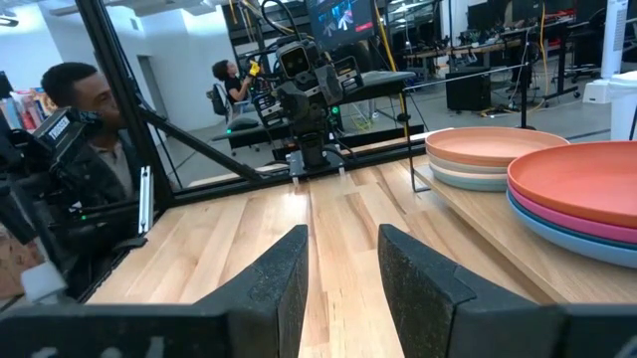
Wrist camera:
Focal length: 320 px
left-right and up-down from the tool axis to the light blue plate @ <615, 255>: right: 0.211 meters, then down: 0.080 meters
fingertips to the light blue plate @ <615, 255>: 0.250 meters
